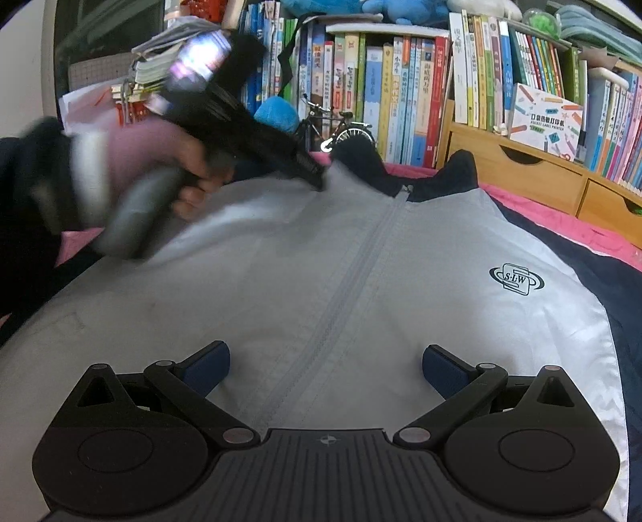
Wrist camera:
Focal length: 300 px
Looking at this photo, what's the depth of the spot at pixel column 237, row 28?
36.6 cm
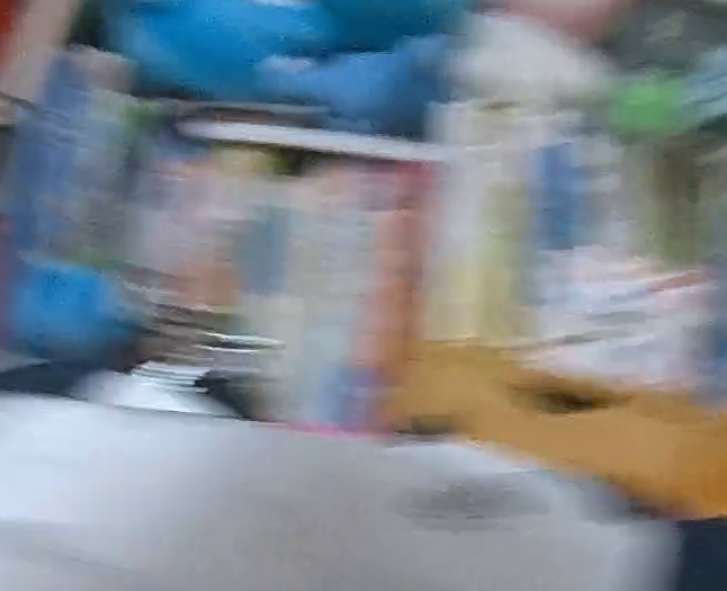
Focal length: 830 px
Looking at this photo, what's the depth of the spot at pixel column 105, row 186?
69.0 cm
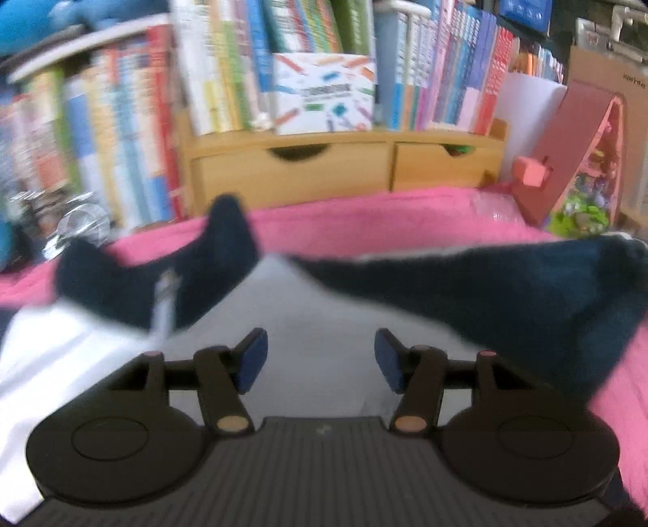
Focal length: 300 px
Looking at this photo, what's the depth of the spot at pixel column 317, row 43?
30.3 cm
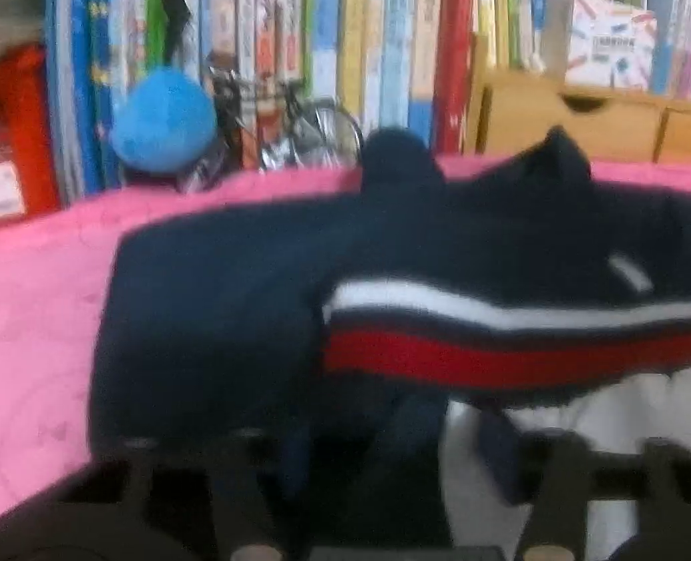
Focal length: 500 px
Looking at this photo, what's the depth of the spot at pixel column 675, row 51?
43.8 cm
